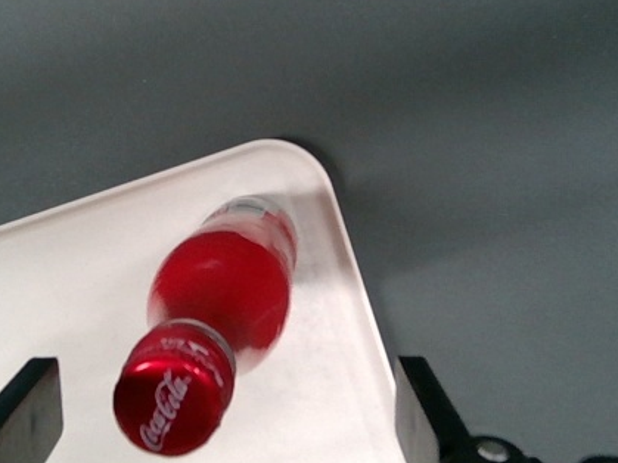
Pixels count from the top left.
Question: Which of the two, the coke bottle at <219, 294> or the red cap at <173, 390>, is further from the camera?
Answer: the coke bottle

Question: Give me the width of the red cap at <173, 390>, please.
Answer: around 2.8 cm

